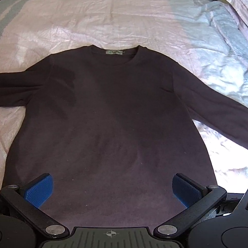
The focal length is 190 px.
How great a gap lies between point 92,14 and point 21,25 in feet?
1.139

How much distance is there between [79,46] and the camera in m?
0.653

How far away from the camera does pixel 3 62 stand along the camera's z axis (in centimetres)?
58.0

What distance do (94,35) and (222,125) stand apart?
0.577 metres

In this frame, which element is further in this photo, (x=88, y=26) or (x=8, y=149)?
(x=88, y=26)

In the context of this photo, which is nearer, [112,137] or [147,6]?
[112,137]

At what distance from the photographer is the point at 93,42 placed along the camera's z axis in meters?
0.675

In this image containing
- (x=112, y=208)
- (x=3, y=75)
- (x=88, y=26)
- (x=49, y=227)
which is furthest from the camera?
(x=88, y=26)

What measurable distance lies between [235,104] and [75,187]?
1.842 feet

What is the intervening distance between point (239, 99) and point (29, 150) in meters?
0.696

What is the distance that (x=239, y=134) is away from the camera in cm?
50.5

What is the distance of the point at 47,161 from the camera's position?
0.397m

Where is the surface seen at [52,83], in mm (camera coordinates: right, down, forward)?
(-212, -123, 533)

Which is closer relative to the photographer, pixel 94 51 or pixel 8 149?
pixel 8 149

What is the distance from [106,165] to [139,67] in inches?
14.11

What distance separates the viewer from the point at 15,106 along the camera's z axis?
47.4 centimetres

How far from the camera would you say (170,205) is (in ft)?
1.226

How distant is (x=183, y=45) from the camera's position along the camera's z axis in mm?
747

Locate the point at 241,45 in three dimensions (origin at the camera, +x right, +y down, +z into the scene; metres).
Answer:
(0.649, -0.429, 0.834)

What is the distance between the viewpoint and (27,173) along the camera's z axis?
37.2cm

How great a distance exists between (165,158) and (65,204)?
246 millimetres

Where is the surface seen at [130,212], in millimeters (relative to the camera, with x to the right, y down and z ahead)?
(15, 180, 361)

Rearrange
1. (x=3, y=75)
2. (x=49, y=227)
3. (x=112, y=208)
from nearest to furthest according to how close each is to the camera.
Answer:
(x=49, y=227)
(x=112, y=208)
(x=3, y=75)
